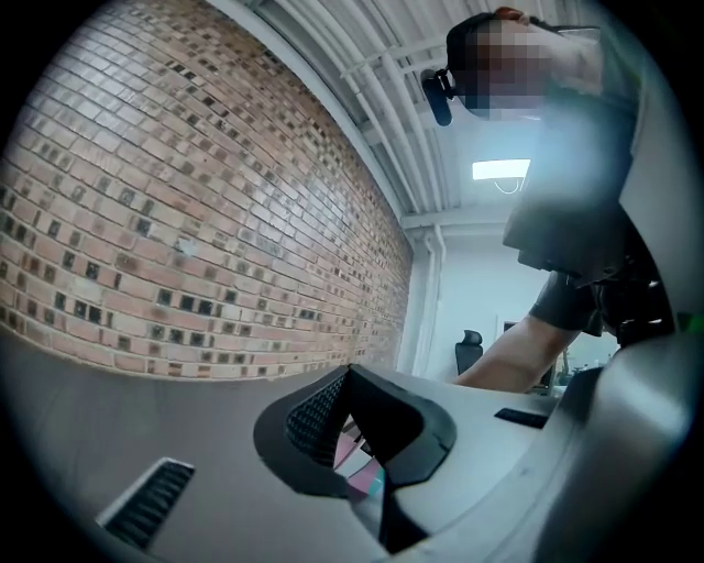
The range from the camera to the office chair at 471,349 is 1.67 m.
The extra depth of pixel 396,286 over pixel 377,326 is 0.42 m.
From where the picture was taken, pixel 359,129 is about 1.27 m away.
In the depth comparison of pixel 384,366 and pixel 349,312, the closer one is pixel 349,312.
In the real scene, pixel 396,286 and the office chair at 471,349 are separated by 1.22 m, point to point.
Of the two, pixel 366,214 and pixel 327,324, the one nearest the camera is pixel 327,324.
